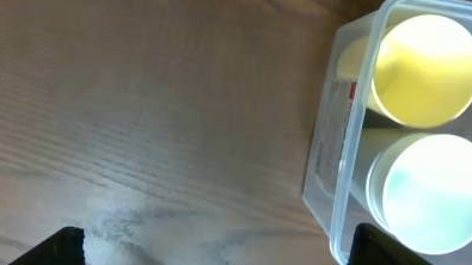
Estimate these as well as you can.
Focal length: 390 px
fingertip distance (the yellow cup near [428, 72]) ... 270 mm
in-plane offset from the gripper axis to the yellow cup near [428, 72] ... 168 mm to the right / 34 mm down
